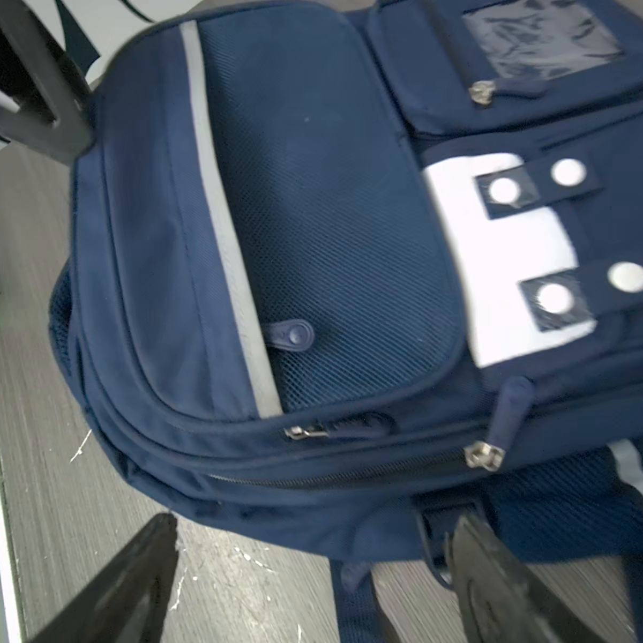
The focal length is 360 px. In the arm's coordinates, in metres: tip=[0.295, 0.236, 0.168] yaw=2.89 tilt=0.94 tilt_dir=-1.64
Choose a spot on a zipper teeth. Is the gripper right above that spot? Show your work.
Zipper teeth: at (397, 467)
Where the gripper would land: (358, 519)
Error right in the image ≈ 0.020 m
Error up in the image ≈ 0.019 m
Image right, in the arm's axes = (cos(yaw), sin(yaw)) = (cos(2.89), sin(2.89)) = (-0.969, 0.249)
Image up, in the arm's axes = (-sin(yaw), cos(yaw)) = (-0.249, -0.969)
Move = error right × image right + error up × image up = 0.020 × (-0.969, 0.249) + 0.019 × (-0.249, -0.969) = (-0.024, -0.013) m
Target = tip + move = (0.295, 0.236) + (-0.024, -0.013) = (0.271, 0.223) m
Distance to move = √((-0.024)² + (-0.013)²) = 0.027 m
Lined up (within 0.02 m)? 0.027 ≥ 0.02, so no
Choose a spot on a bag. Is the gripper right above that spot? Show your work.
Bag: at (539, 333)
Where the gripper would land: (358, 519)
Error right in the image ≈ 0.087 m
Error up in the image ≈ 0.068 m
Image right, in the arm's axes = (cos(yaw), sin(yaw)) = (cos(2.89), sin(2.89)) = (-0.969, 0.249)
Image up, in the arm's axes = (-sin(yaw), cos(yaw)) = (-0.249, -0.969)
Move = error right × image right + error up × image up = 0.087 × (-0.969, 0.249) + 0.068 × (-0.249, -0.969) = (-0.101, -0.044) m
Target = tip + move = (0.295, 0.236) + (-0.101, -0.044) = (0.194, 0.192) m
Distance to move = √((-0.101)² + (-0.044)²) = 0.110 m
Lined up (within 0.02 m)? 0.110 ≥ 0.02, so no
